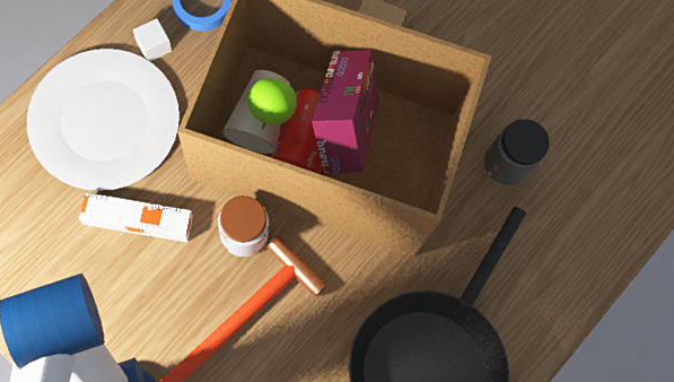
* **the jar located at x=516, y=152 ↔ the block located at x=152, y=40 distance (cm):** 61
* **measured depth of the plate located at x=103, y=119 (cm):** 141
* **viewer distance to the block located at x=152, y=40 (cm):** 141
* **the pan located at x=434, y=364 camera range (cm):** 134
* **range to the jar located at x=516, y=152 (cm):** 133
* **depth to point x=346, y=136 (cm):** 123
